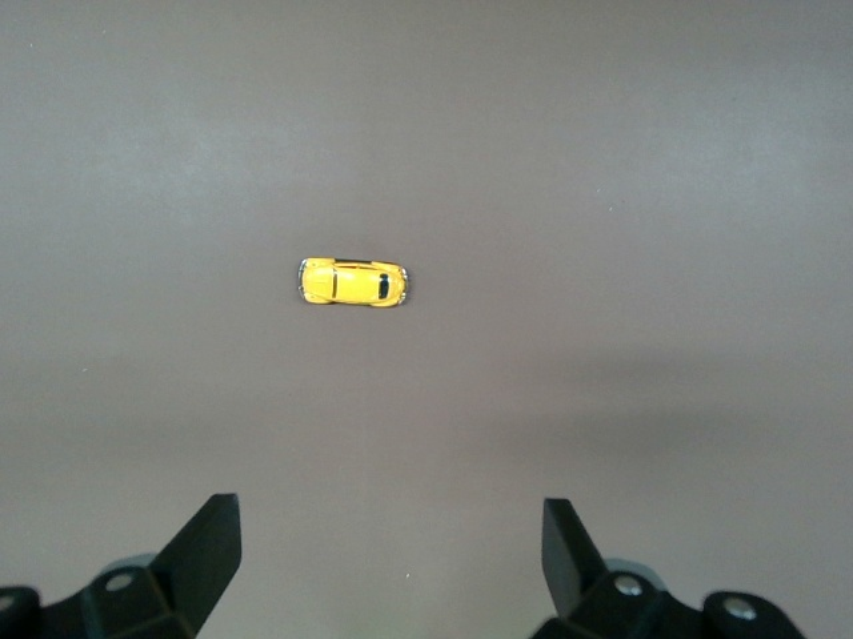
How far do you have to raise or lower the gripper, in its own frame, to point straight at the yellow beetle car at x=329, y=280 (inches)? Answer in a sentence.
The up/down offset of the yellow beetle car at x=329, y=280 from the tool axis, in the gripper's own frame, is 2.3 in up.
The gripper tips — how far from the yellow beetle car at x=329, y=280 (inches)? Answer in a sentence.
Right now, the yellow beetle car at x=329, y=280 is 14.9 in from the gripper tips.
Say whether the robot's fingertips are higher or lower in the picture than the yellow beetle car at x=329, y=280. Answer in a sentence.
The robot's fingertips are lower in the picture.
